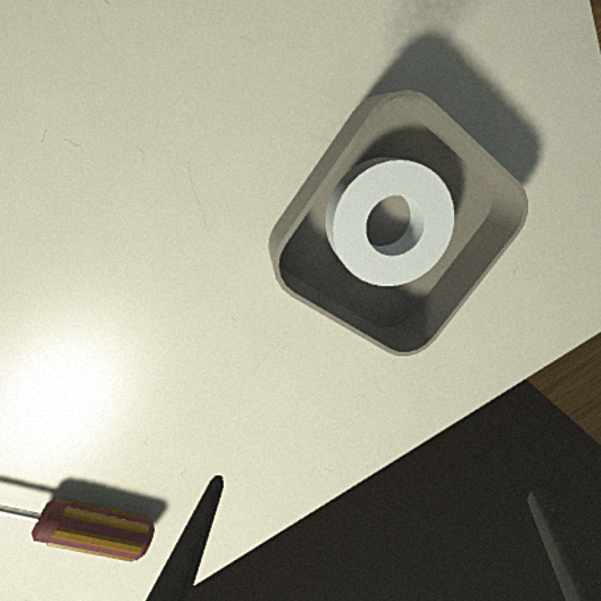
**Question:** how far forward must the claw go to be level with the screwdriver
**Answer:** 73 mm

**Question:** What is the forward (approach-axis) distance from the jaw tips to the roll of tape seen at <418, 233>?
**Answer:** 138 mm

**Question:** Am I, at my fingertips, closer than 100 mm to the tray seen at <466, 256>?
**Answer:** no

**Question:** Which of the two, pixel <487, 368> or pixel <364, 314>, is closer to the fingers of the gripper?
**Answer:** pixel <364, 314>

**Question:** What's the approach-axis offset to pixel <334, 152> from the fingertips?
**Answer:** 129 mm

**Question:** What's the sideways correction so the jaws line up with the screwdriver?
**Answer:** left 155 mm

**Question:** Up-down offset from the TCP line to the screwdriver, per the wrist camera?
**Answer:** down 132 mm

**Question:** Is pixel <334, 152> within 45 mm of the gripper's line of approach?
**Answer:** no

